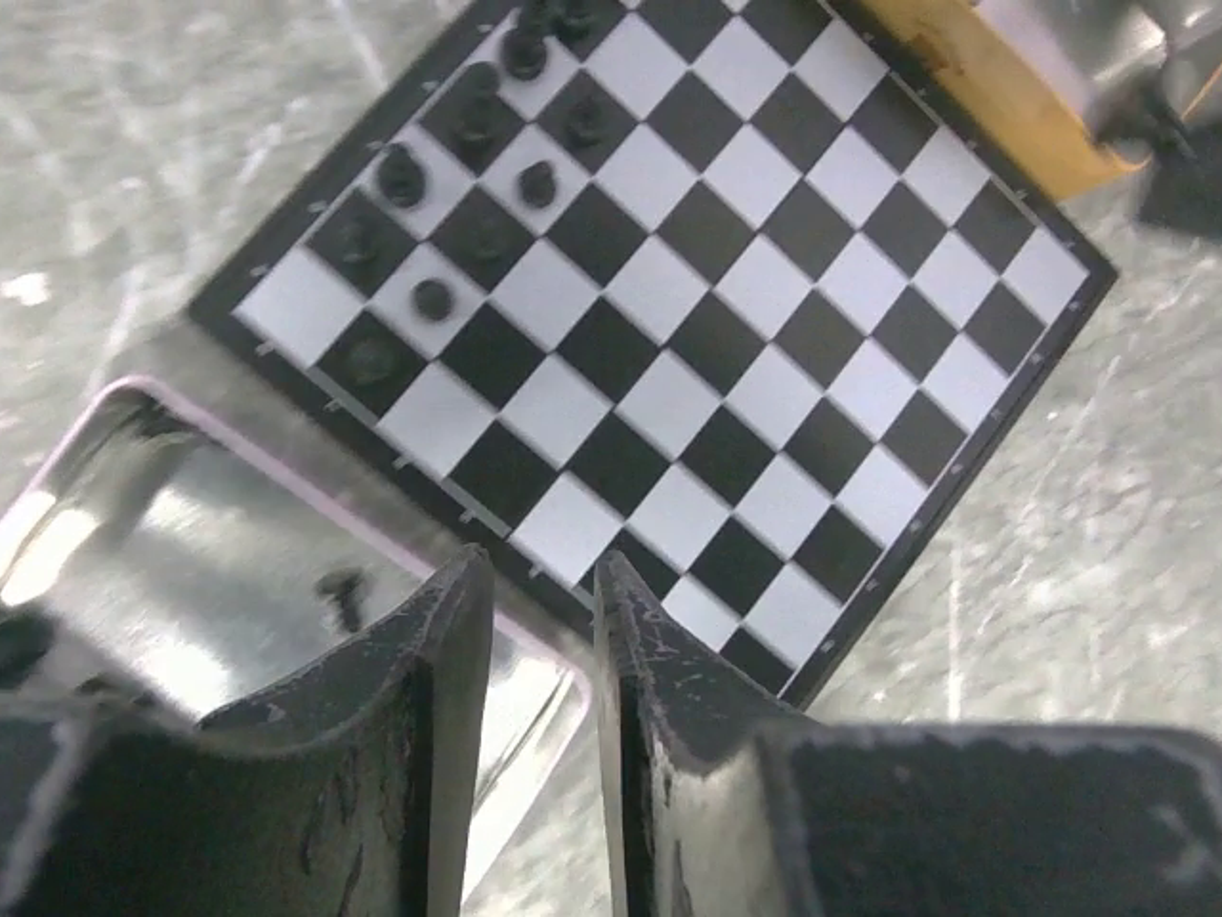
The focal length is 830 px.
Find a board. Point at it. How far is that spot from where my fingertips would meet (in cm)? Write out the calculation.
Where the fingertips would meet: pixel (542, 560), depth ≈ 14.9 cm
Board: pixel (682, 342), depth ≈ 32.9 cm
Ahead = object depth - fingertip depth = 32.9 - 14.9 = 18.0 cm
Right of the fingertips ≈ 4.8 cm
Down from the fingertips ≈ -6.5 cm
Straight-line distance = √(ahead² + right² + down²) = √(18.0² + 4.8² + (-6.5)²) = 19.7 cm
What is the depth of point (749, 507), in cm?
33.4
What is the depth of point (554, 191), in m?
0.318
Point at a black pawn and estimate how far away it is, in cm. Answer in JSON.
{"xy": [535, 182], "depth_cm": 31.2}
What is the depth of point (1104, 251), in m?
0.389
